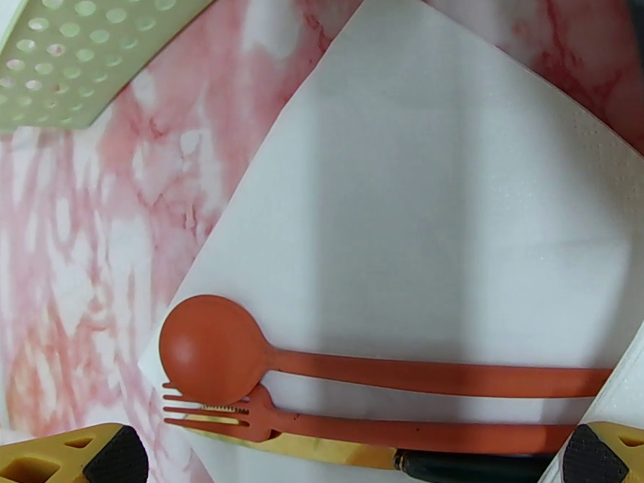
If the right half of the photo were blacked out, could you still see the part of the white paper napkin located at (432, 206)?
no

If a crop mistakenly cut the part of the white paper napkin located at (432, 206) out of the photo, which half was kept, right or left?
left

